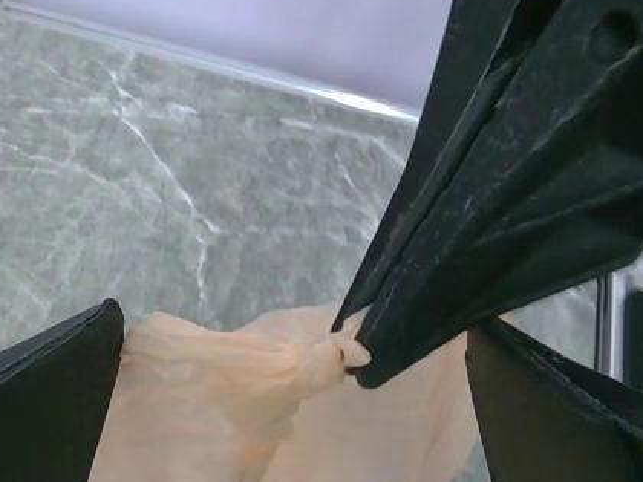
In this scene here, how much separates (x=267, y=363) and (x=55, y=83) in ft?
1.781

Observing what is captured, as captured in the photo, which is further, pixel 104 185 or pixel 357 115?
pixel 357 115

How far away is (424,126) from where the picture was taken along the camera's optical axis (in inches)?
4.74

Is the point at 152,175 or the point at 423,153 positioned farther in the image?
the point at 152,175

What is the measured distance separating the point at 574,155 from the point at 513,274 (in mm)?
30

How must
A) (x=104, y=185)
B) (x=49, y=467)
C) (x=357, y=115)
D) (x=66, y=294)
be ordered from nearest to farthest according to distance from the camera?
1. (x=49, y=467)
2. (x=66, y=294)
3. (x=104, y=185)
4. (x=357, y=115)

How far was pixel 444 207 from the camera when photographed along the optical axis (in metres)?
0.115

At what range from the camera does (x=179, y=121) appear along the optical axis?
56.6 centimetres

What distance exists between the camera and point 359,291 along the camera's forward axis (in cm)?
12.4

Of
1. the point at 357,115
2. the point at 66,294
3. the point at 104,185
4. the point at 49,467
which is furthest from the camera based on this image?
the point at 357,115

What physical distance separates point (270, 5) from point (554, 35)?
0.546 m

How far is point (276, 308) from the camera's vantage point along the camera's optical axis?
465mm

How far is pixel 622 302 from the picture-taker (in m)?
0.495

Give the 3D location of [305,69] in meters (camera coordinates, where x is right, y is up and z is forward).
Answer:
(-0.018, 0.187, 0.657)

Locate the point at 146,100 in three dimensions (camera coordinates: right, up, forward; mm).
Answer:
(-169, 136, 578)

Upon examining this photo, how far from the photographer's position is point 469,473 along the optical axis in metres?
0.408

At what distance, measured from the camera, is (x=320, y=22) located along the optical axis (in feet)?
1.983

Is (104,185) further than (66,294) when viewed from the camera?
Yes

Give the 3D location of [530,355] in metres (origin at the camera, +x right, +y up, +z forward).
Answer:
(0.039, -0.021, 0.110)

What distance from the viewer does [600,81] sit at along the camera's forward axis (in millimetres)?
101

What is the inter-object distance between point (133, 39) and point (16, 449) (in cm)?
60.2

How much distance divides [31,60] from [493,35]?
0.597 m
